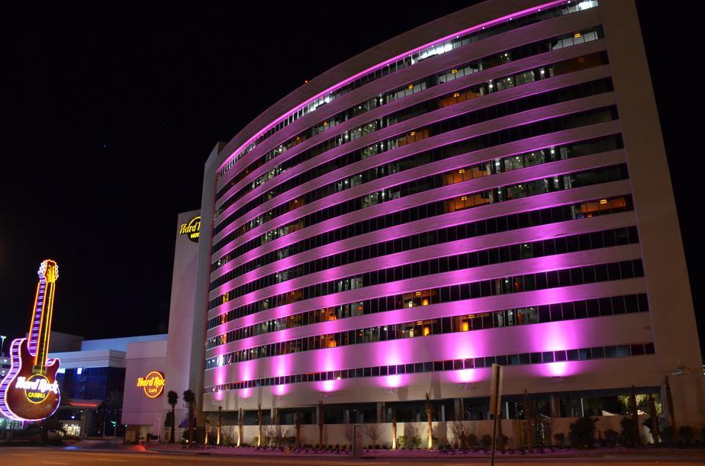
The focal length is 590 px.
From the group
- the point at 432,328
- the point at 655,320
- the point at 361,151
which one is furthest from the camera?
the point at 361,151

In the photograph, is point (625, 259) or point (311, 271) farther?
point (311, 271)

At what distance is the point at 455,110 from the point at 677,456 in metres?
40.1

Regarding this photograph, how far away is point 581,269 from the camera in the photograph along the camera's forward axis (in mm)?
53190

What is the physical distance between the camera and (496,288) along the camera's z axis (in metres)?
57.2

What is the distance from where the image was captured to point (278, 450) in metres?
58.8

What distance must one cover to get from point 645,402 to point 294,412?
4129 cm

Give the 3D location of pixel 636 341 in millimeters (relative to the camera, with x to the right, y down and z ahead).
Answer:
(24259, 9248, 50055)

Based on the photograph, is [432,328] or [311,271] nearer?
[432,328]

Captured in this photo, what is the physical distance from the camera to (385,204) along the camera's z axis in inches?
2648

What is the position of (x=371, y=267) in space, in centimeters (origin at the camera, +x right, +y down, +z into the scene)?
(221, 389, 6711)

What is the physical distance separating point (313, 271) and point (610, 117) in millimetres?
38193

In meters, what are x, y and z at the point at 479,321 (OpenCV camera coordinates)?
(12.42, 8.65, 57.64)

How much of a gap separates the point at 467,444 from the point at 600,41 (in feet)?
132

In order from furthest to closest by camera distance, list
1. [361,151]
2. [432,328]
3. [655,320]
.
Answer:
[361,151] → [432,328] → [655,320]

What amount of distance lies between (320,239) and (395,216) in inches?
486

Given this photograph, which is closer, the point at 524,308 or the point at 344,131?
the point at 524,308

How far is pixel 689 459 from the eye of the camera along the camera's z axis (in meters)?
32.3

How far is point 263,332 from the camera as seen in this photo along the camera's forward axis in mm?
79293

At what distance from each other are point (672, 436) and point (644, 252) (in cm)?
1547

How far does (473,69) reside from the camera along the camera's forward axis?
6391 cm

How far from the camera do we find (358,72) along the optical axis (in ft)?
246

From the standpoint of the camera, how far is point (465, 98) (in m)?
63.5
